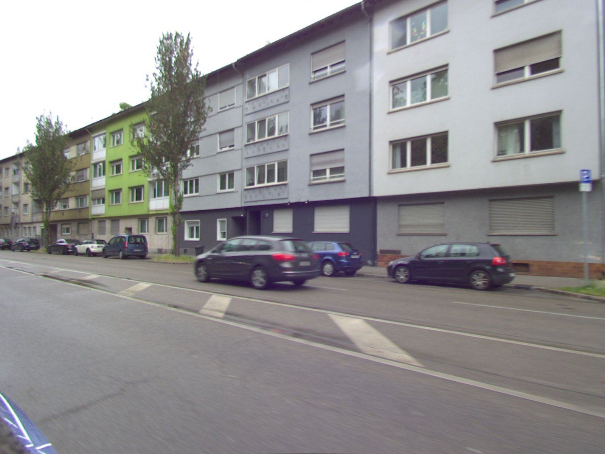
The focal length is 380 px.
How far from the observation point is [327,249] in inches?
380

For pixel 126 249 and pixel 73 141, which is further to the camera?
pixel 73 141

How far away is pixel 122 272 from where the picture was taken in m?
14.5

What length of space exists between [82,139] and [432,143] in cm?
3947

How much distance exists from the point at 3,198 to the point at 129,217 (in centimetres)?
3843

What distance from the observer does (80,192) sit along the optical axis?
43.1 meters

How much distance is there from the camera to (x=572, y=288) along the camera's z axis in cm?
1065

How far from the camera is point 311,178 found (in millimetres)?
21758

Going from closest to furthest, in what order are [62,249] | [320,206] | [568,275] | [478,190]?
[568,275] → [478,190] → [320,206] → [62,249]

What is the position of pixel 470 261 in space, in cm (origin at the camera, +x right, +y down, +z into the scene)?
(519, 104, 1152)

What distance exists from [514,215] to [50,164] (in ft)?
138

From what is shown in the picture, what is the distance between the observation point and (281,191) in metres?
23.1

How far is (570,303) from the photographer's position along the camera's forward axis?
8.21 meters

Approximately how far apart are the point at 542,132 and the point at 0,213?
75530 millimetres

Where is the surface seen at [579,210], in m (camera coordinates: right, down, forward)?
(10.07, -0.57, 13.46)

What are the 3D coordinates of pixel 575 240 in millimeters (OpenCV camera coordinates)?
(9971, 466, 13511)

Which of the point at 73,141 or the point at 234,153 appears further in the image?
the point at 73,141

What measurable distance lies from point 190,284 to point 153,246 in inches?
981

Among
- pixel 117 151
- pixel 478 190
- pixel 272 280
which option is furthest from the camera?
pixel 117 151

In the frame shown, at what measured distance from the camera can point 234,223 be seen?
27.1m

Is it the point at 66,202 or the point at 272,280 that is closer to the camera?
the point at 272,280

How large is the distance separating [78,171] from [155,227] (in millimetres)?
12705

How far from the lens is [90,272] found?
14.4m
